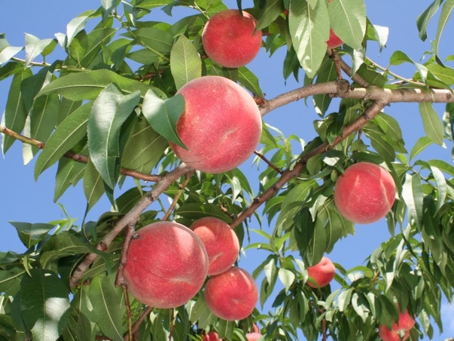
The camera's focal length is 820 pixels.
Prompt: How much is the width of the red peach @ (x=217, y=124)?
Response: 80 millimeters.

